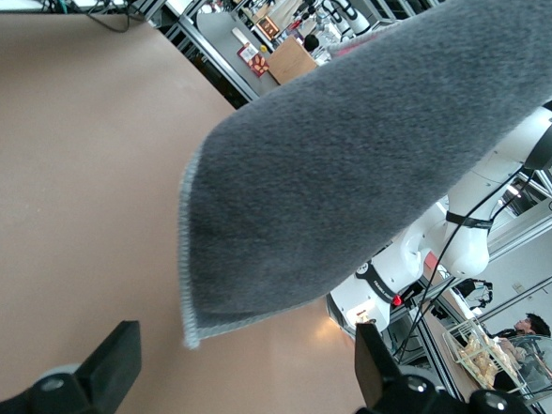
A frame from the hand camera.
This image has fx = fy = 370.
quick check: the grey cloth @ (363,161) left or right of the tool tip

right

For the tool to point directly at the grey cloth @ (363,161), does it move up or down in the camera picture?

up

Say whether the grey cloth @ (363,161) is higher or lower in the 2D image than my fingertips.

higher

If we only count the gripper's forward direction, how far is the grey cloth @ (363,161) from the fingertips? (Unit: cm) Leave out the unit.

1.2

